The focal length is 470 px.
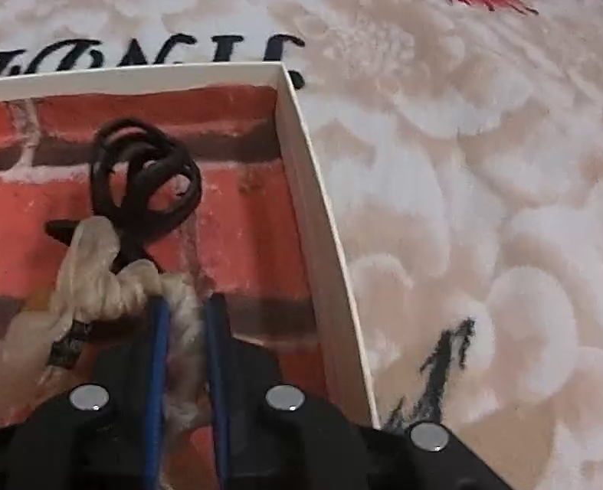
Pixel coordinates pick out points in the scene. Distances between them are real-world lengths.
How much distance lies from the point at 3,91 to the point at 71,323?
0.14 metres

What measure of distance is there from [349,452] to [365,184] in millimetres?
152

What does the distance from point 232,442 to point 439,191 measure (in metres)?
0.16

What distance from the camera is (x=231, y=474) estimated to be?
0.07m

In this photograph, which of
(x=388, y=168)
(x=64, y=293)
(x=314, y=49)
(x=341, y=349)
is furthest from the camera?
(x=314, y=49)

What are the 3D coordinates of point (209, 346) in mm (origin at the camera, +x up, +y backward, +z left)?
(-22, -97, 19)

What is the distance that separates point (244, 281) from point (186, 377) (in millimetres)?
64

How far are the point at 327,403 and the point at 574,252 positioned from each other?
16.7 centimetres

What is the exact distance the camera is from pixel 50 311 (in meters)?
0.10

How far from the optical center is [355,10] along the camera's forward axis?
0.939ft

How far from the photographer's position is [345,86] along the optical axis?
0.24 meters

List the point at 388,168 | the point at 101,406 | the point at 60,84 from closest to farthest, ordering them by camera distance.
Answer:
1. the point at 101,406
2. the point at 60,84
3. the point at 388,168

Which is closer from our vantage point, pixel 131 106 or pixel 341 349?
pixel 341 349

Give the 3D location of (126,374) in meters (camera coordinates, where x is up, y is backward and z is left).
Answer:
(-0.026, -0.084, 0.032)

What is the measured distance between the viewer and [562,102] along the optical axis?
0.26 meters

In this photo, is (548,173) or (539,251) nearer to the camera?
(539,251)

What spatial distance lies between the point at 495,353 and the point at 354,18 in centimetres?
21.9

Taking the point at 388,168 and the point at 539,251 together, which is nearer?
the point at 539,251

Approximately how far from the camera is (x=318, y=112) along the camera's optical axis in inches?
9.12

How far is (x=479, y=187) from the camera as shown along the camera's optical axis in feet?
0.69

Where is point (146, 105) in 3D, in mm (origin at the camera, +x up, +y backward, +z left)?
(62, -194, 67)

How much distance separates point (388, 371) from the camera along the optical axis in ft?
0.53

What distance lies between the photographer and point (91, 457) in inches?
2.57
